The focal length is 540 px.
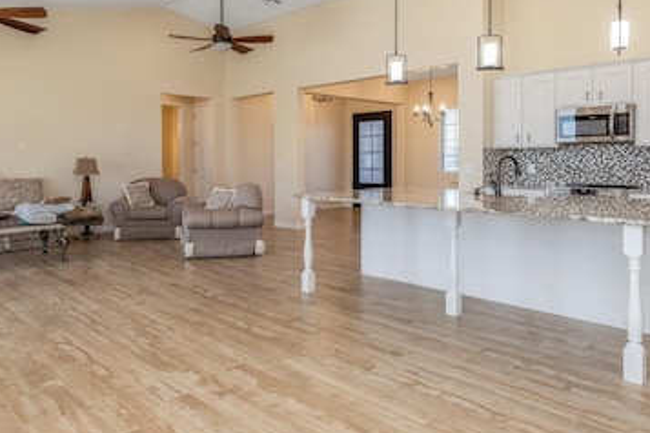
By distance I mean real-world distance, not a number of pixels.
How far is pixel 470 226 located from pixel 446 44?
2.82 m

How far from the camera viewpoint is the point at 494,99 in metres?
6.53

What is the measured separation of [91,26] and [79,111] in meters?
1.34

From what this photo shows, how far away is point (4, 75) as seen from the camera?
23.6 feet

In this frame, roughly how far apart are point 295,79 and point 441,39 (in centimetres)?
257

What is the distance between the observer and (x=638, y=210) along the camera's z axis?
3.31 metres

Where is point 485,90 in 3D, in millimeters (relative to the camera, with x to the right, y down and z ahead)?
(1833, -1486, 6384)

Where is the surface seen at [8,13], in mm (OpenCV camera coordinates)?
(-3408, -2182, 5390)

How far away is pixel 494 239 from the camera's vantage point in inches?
178

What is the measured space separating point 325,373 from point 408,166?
8.73m

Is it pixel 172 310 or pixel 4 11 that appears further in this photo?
pixel 4 11

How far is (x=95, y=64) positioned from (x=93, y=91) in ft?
1.39

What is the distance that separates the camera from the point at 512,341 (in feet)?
12.0

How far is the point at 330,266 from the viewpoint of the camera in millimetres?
5868

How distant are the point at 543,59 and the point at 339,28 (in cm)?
277

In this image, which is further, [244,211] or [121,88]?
[121,88]

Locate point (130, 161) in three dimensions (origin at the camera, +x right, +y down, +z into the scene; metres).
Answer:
(-3.15, -0.90, 8.42)

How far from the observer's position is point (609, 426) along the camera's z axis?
8.52 feet

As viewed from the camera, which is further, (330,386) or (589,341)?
(589,341)

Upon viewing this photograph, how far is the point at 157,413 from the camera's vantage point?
2.56m

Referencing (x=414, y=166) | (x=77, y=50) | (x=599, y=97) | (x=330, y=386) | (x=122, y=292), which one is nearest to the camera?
(x=330, y=386)

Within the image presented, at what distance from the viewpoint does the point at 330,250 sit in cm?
684

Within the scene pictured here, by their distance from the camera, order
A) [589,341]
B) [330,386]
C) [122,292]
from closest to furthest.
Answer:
[330,386], [589,341], [122,292]
